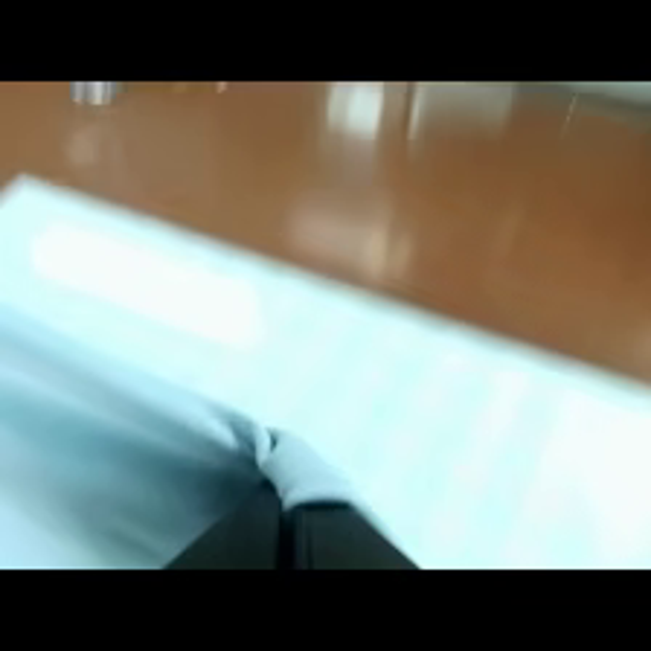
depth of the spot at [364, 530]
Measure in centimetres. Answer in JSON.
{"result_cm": 15.2}
